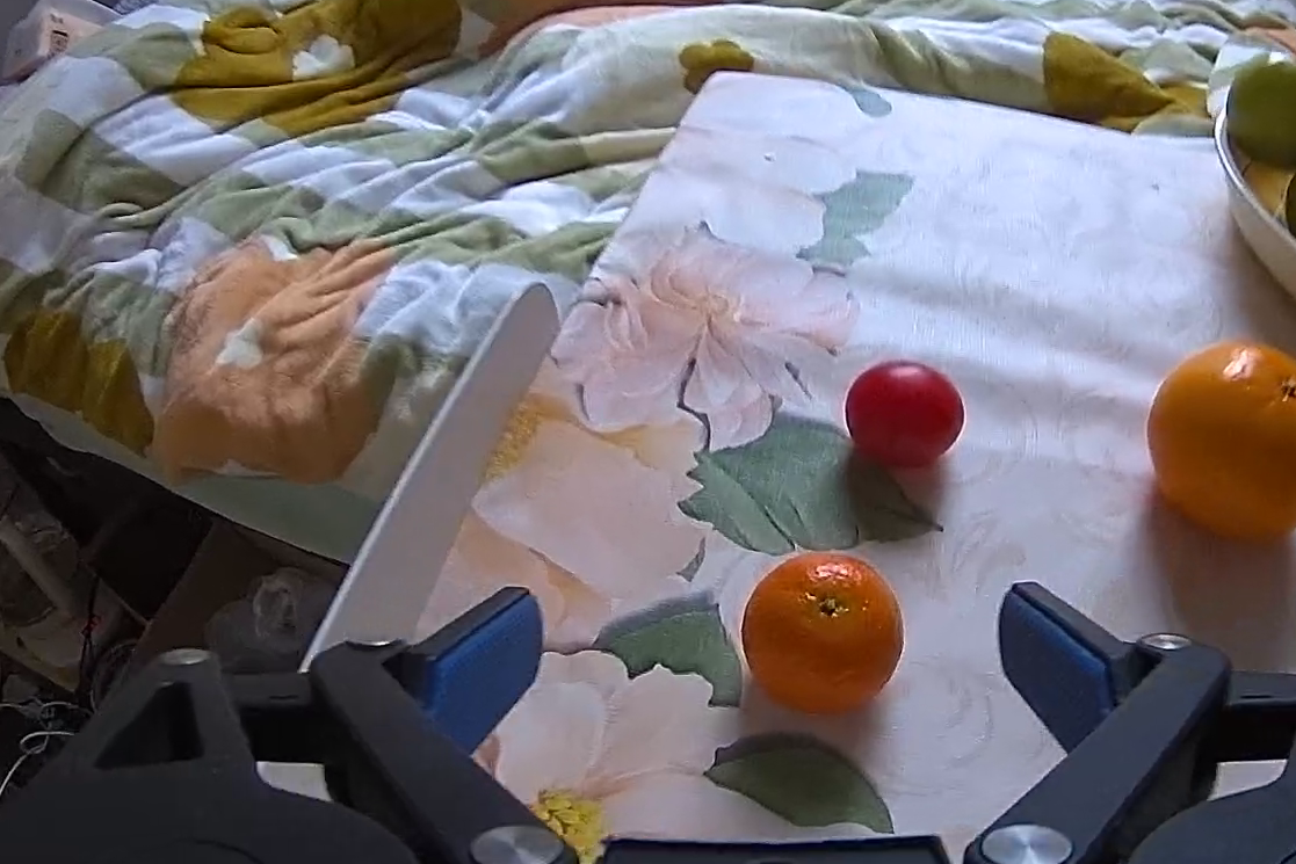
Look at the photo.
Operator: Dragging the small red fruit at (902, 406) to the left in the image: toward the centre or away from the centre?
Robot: toward the centre
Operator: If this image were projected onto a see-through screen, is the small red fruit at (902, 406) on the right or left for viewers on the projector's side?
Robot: right
